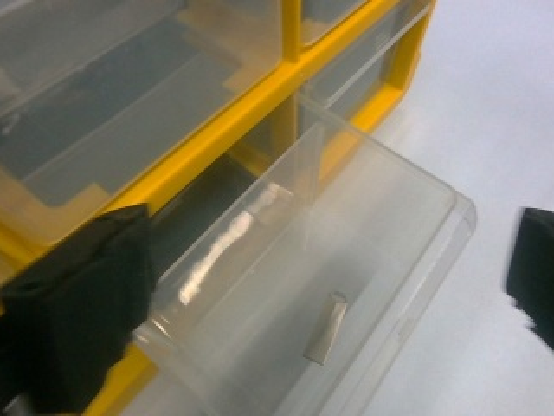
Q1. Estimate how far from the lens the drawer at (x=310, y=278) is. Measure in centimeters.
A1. Approximately 24 cm.

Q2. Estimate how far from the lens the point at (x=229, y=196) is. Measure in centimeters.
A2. Approximately 26 cm.

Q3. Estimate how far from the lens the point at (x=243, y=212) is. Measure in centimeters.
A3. Approximately 15 cm.

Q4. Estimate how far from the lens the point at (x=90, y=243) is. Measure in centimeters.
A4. Approximately 7 cm.

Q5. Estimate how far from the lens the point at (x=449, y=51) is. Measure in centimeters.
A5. Approximately 34 cm.

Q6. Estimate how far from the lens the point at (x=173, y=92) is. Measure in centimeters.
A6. Approximately 12 cm.

